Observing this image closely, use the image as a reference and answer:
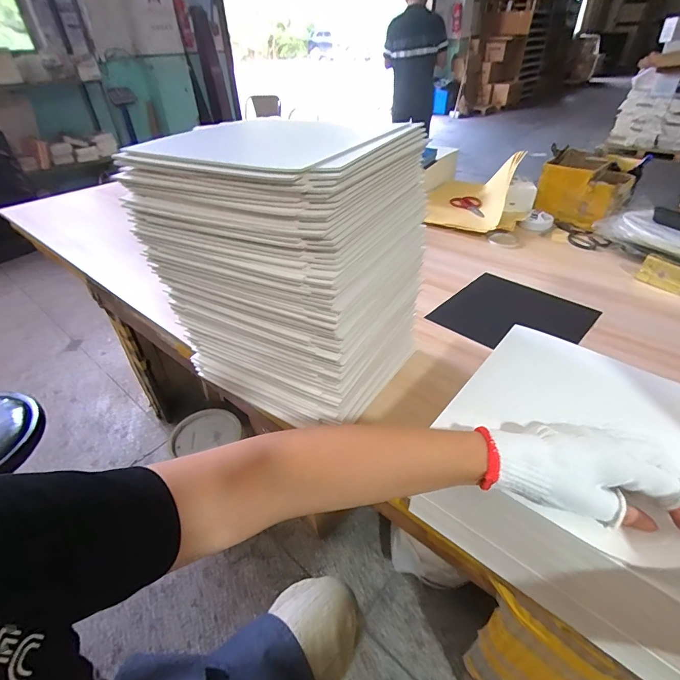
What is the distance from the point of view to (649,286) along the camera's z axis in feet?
2.723

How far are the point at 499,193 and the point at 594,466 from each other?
3.316 ft

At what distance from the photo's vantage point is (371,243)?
44.0 centimetres

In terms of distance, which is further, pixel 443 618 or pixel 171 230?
pixel 443 618

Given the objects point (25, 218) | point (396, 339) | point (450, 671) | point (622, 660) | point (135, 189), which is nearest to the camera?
point (622, 660)

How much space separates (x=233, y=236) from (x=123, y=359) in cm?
175.1

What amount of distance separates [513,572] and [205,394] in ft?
4.363

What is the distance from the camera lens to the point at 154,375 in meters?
1.458

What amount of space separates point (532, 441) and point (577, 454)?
33 mm

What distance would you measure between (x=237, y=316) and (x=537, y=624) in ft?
1.874

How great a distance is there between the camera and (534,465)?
1.030 feet

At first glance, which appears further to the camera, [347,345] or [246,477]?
[347,345]

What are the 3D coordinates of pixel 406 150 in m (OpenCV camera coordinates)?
(0.081, -0.232, 0.464)

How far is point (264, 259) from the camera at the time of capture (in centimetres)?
40.3

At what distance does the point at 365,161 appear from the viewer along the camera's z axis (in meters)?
0.388

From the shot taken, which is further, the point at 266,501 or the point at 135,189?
the point at 135,189

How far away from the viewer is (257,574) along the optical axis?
1167 millimetres

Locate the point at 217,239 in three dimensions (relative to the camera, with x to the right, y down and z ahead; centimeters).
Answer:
(-13.8, -11.3, 42.6)

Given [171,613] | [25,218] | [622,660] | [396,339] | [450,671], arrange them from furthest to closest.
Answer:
[25,218]
[171,613]
[450,671]
[396,339]
[622,660]

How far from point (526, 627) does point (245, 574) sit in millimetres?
903

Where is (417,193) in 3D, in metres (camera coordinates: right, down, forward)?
(0.104, -0.198, 0.511)

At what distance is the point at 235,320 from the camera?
0.509 m

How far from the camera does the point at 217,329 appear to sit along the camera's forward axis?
1.800ft
